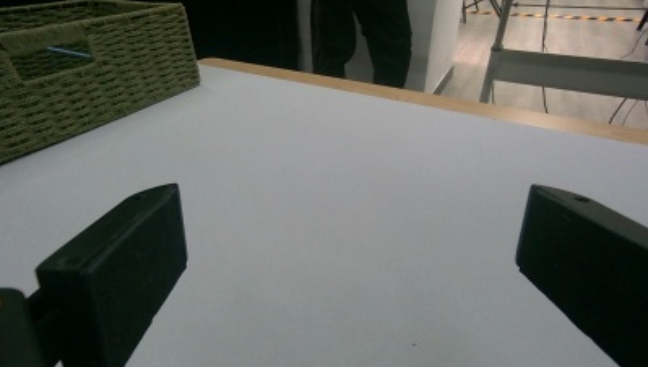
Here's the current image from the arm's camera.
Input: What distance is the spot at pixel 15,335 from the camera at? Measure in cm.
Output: About 4.9 centimeters
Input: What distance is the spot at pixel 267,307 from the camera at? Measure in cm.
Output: About 22.3 centimeters
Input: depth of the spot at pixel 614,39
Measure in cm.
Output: About 300.6 centimeters
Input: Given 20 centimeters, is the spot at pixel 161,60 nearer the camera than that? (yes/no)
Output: No
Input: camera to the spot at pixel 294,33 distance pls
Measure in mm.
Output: About 1744 millimeters
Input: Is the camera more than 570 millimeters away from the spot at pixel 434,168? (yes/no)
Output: No
